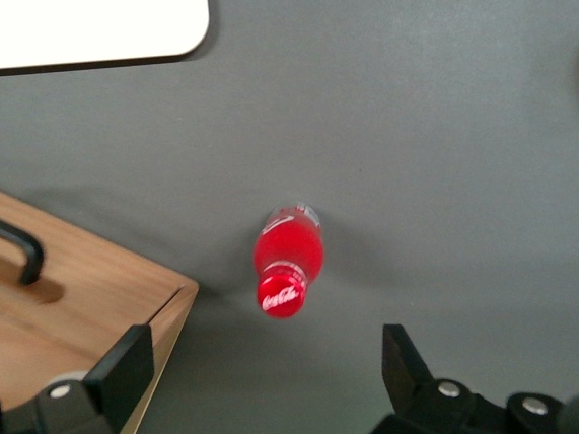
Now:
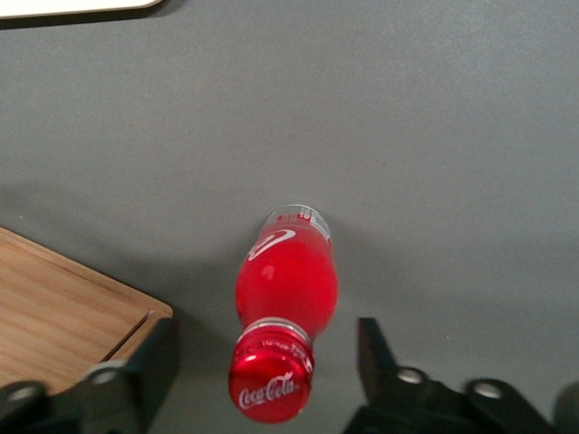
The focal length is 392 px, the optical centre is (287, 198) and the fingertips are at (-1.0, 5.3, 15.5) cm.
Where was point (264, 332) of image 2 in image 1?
[277, 266]
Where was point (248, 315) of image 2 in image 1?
[265, 262]
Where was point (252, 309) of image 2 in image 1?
[268, 258]
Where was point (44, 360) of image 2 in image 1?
[118, 308]
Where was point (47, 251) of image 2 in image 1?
[102, 239]
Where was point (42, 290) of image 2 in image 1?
[105, 264]
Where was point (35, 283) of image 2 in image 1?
[100, 260]
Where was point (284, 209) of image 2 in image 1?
[284, 204]
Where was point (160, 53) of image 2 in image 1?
[191, 87]
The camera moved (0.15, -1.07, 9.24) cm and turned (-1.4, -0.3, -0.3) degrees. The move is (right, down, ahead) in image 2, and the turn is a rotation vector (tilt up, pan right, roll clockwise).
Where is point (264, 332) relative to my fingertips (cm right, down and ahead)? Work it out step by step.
Match in image 1: (277, 266)
Lens distortion: small
With the camera's turn undone = (277, 266) rotated by (1.4, 0.3, 0.3) degrees = (279, 256)
Disparity in y = 256 − 332 = -76 px
Pixels from centre = 256 − 198 = 58 px
Depth = (focal length × move down − pixels from centre × move ahead) ÷ disparity = (392 × (-1.07) − 58 × 9.24) ÷ (-76) = (-419.44 − 535.92) ÷ (-76) = -955.36 ÷ (-76) = 12.6 cm
Right of the camera = (x − centre x) × depth ÷ focal length = (264 − 287) × 12.6 ÷ 392 = -0.7 cm
Down from the camera = (y − centre y) × depth ÷ focal length = (332 − 198) × 12.6 ÷ 392 = 4.3 cm
From the fingertips = (right, down, depth) − fingertips = (-0.7, 4.3, 12.6) − (-1.0, 5.3, 15.5) = (0.3, -1.0, -2.9) cm
Would closing now pinch that exact spot? maybe
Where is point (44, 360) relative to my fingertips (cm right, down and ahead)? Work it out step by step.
Match in image 1: (118, 308)
Lens distortion: small
With the camera's turn undone = (118, 308) rotated by (1.4, 0.3, 0.3) degrees = (121, 297)
Disparity in x = 121 − 44 = 77 px
Pixels from centre = 121 − 287 = -166 px
Depth = (focal length × move right − pixels from centre × move ahead) ÷ disparity = (392 × 0.15 − (-166) × 9.24) ÷ 77 = (58.8 − (-1533.84)) ÷ 77 = 1592.64 ÷ 77 = 20.7 cm
Right of the camera ≈ -13.1 cm
Down from the camera ≈ 8.6 cm
From the fingertips = (right, down, depth) − fingertips = (-13.1, 8.6, 20.7) − (-1.0, 5.3, 15.5) = (-12.1, 3.3, 5.2) cm
Would closing now pinch that exact spot? no
